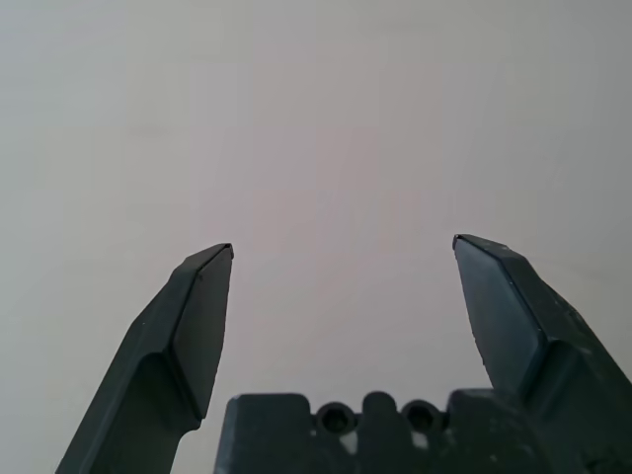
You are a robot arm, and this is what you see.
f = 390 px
If I'm looking through this camera, how far away is the surface at (x=524, y=326)?
=> 8.0 centimetres
Is the camera more than 2.9 centimetres away from the surface at (x=583, y=349)?
=> Yes
Determine the distance from the surface at (x=583, y=349) to the surface at (x=523, y=324).
=> 1.2 centimetres
Along the viewing direction, how far away is the surface at (x=523, y=324)?
=> 8.0 centimetres
the surface at (x=117, y=368) further than 10 centimetres from cam
=> No
Give me the depth of the surface at (x=514, y=369).
=> 8.2 centimetres
How far from the camera would you say the surface at (x=140, y=431) is?
=> 7.1 centimetres
